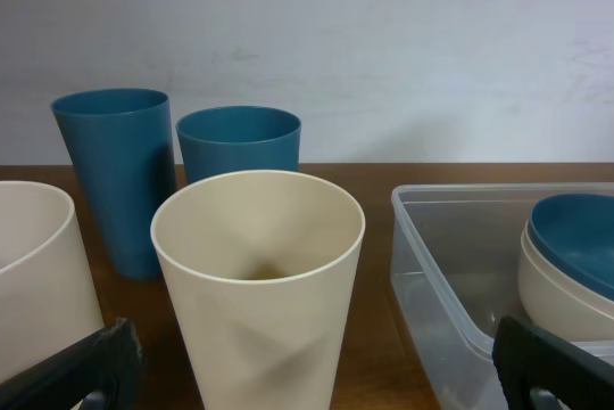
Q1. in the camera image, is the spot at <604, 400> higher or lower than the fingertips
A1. lower

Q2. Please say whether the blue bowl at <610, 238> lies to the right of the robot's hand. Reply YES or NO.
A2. YES

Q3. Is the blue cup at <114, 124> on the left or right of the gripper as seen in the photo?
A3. left

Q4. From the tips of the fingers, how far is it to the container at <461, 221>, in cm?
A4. 30 centimetres

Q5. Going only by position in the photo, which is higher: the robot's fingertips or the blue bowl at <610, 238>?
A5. the blue bowl at <610, 238>

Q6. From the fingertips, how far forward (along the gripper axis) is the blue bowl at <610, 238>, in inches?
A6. 9 inches

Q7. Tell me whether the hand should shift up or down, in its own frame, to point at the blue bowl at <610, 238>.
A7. down

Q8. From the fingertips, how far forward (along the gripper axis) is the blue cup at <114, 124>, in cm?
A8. 21 centimetres

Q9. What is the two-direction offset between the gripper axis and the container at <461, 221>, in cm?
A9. right by 13 centimetres; down by 10 centimetres

